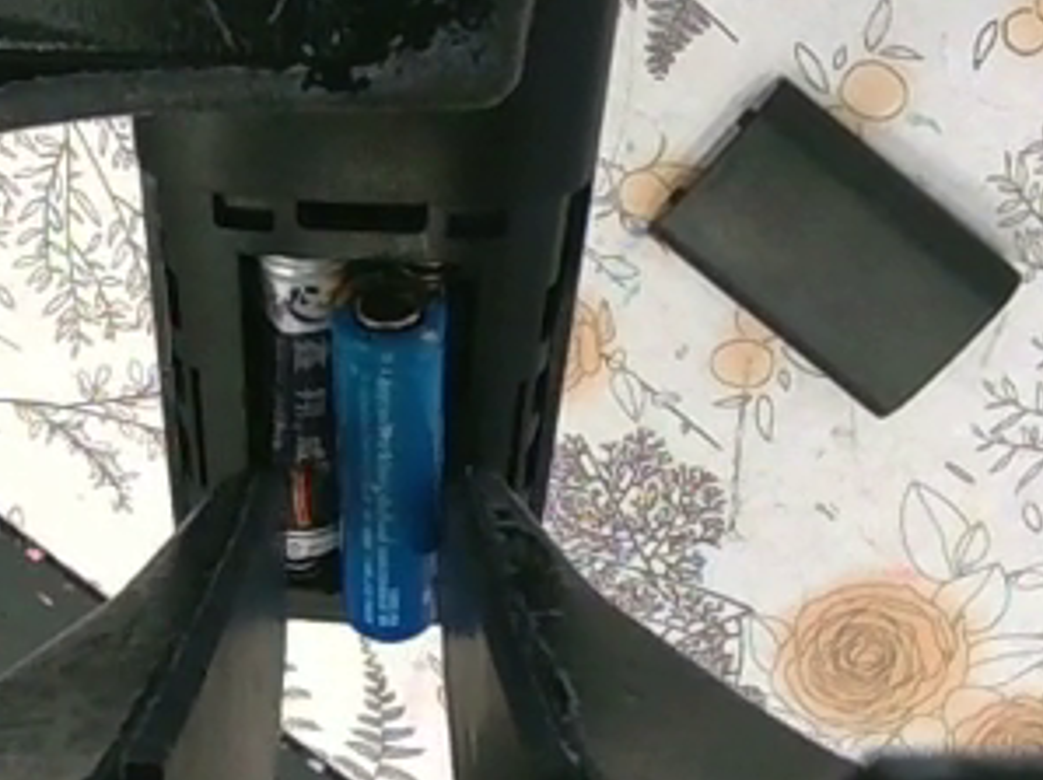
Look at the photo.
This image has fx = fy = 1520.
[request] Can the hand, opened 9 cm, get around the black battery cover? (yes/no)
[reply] yes
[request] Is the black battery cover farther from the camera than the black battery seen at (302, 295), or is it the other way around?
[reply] the black battery cover
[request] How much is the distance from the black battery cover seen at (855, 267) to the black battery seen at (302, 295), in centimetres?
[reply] 18.8 cm
